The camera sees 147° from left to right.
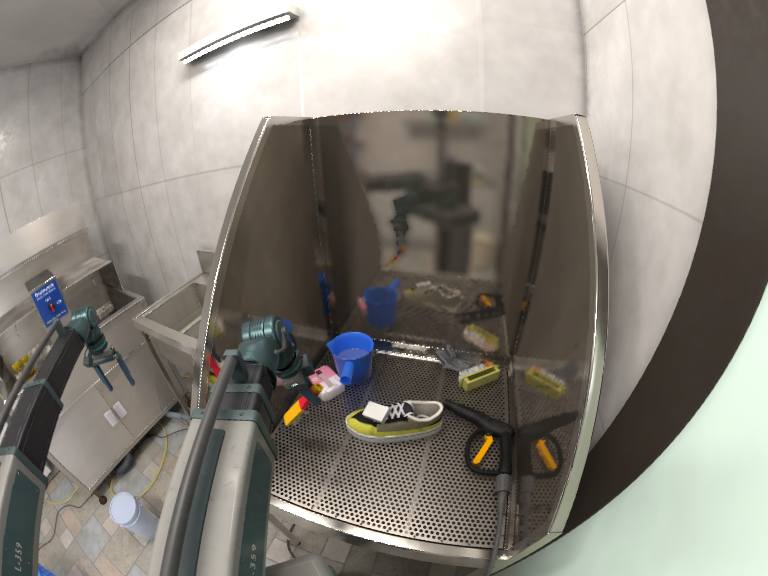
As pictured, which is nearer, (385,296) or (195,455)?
(195,455)

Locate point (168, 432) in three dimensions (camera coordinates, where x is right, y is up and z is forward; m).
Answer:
(-1.331, -0.893, 1.364)

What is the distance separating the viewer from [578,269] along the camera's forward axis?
456 millimetres

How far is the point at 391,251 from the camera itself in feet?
3.008

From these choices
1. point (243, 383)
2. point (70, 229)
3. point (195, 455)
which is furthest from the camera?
point (70, 229)

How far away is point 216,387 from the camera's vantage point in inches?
11.08

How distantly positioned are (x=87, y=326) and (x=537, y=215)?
4.068ft

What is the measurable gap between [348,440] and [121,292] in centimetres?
159.5

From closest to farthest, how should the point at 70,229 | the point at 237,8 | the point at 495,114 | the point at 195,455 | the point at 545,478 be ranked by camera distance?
the point at 195,455 < the point at 545,478 < the point at 495,114 < the point at 237,8 < the point at 70,229

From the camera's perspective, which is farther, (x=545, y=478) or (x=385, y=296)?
(x=385, y=296)

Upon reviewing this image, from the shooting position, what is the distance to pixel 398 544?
485 mm

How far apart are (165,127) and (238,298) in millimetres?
1203

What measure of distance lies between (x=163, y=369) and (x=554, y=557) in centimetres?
163.0

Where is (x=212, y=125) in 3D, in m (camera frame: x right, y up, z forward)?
(-0.729, 0.691, 0.999)

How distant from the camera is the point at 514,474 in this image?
600 mm

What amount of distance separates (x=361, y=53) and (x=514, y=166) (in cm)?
60.1

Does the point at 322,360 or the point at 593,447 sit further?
the point at 322,360

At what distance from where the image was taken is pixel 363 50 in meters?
0.746

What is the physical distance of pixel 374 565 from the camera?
85.1 cm

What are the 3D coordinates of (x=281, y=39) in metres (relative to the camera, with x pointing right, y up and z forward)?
(-0.368, 0.892, 0.770)

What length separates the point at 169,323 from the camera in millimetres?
1141

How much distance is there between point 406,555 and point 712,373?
734 mm

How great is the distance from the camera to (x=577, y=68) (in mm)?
592
